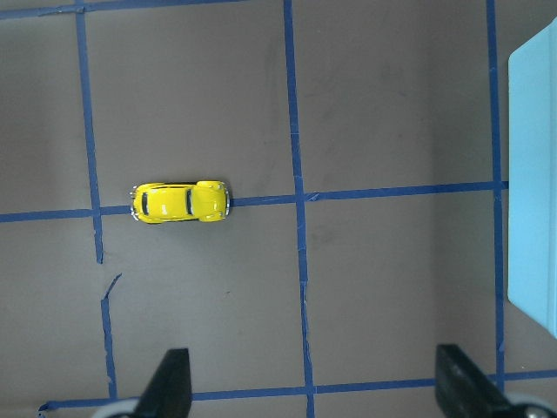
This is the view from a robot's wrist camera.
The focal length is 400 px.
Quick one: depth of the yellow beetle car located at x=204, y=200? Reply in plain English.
The yellow beetle car located at x=204, y=200 has a depth from the camera of 44.7 cm.
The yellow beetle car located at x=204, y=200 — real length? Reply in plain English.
Measured along its longest side, the yellow beetle car located at x=204, y=200 is about 11.5 cm.
